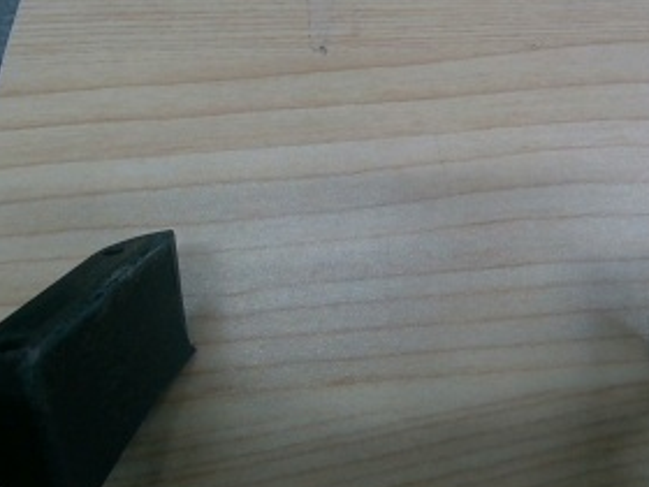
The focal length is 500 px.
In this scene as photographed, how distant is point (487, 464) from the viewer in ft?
0.29

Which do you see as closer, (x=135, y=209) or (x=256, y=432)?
(x=256, y=432)

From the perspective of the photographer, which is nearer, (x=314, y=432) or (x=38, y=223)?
(x=314, y=432)

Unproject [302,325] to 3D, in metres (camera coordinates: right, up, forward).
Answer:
(-0.004, -0.016, 0.101)

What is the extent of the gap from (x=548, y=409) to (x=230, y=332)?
0.06 meters

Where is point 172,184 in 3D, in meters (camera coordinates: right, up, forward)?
(-0.034, 0.013, 0.117)

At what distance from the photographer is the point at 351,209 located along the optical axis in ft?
0.36

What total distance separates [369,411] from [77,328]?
2.05 inches

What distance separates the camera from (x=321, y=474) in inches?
3.51

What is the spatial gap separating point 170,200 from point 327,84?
0.155ft

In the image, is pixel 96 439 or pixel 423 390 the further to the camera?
pixel 423 390

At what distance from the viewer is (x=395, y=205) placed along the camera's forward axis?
11.0 cm

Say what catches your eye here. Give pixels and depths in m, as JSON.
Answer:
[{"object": "desk", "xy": [404, 110], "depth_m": 0.121}]

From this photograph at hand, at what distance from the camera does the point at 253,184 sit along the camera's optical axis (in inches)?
4.55

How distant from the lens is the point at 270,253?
10.8 cm

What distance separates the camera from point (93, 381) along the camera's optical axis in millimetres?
67

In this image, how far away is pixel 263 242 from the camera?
4.30 inches

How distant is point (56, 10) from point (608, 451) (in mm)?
170
